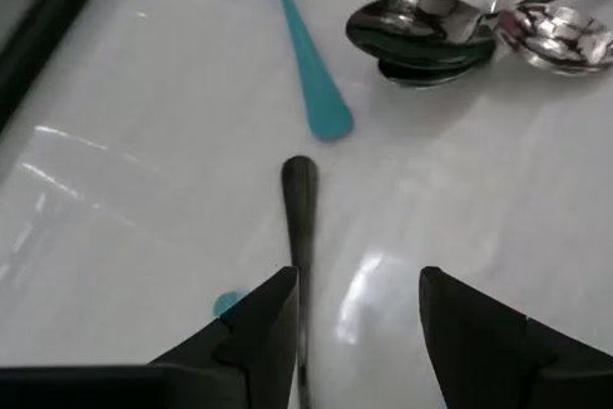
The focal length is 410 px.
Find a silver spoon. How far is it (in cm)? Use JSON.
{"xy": [421, 30], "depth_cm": 15.8}
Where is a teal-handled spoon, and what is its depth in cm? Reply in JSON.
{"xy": [330, 116], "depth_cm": 19.2}
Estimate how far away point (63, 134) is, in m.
0.231
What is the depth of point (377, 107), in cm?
18.9
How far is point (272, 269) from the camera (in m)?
0.179
